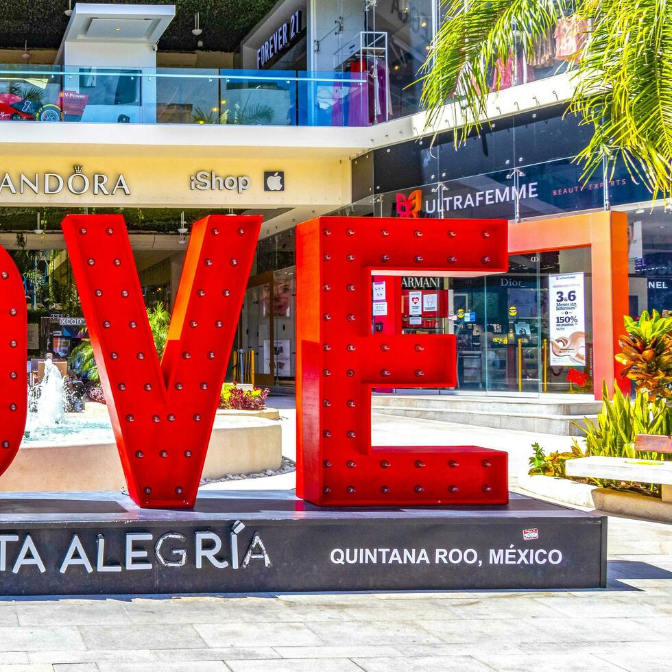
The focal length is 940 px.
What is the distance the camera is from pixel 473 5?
8484mm

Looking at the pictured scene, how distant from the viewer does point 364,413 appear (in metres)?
6.08

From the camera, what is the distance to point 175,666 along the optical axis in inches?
162

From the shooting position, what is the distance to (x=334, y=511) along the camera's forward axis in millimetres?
5773

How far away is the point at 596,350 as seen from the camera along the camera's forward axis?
59.8ft

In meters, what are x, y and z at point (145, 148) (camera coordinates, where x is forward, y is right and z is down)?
(22.28, -4.52, -4.46)

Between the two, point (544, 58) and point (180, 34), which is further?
point (180, 34)

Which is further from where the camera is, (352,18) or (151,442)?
(352,18)

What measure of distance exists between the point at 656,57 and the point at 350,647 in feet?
18.6

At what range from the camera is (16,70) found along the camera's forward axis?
21453 millimetres

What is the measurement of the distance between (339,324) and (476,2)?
3995 millimetres

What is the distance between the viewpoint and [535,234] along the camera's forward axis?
19000mm

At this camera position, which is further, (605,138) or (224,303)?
(605,138)

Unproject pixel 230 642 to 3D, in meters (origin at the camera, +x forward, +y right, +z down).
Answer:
(4.54, -0.51, 1.48)

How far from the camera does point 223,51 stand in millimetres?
32406

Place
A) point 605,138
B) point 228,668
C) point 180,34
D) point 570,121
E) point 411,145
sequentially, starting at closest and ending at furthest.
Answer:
1. point 228,668
2. point 605,138
3. point 570,121
4. point 411,145
5. point 180,34

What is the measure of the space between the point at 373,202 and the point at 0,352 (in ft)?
57.8

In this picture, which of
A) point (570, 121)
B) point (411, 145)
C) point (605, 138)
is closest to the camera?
point (605, 138)

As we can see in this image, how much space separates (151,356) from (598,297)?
13.8 meters

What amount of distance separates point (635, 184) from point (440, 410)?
19.0 ft

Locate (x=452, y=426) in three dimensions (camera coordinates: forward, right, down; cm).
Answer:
(1798, 224, 173)

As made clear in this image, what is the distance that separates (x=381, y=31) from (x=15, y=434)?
19.0m

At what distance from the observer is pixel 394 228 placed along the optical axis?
6.11 metres
